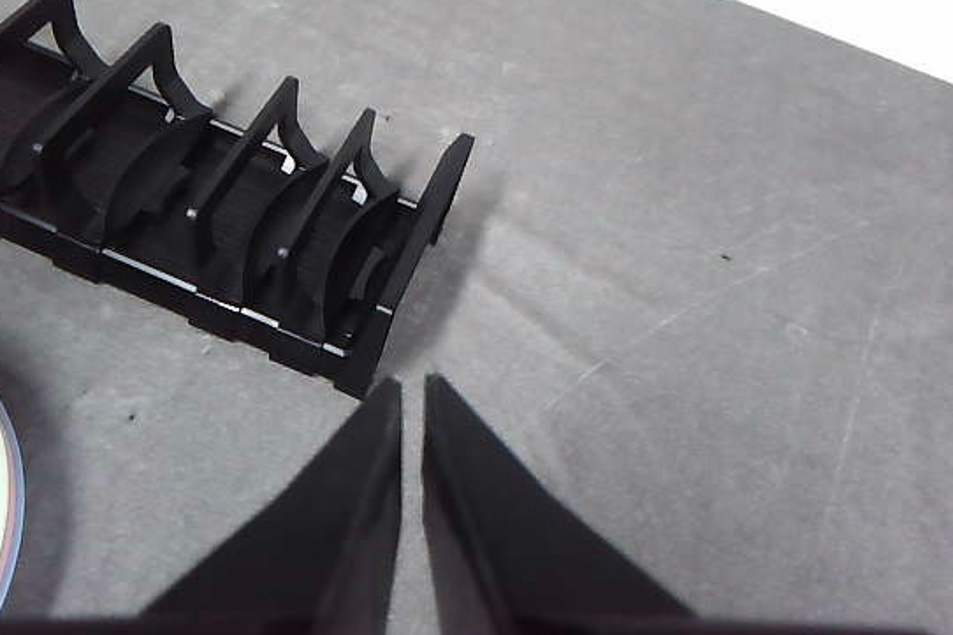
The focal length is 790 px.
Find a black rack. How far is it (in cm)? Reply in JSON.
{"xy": [283, 247], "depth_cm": 33.4}
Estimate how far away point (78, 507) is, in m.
0.33
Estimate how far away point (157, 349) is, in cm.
37.6
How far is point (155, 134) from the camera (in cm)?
40.3
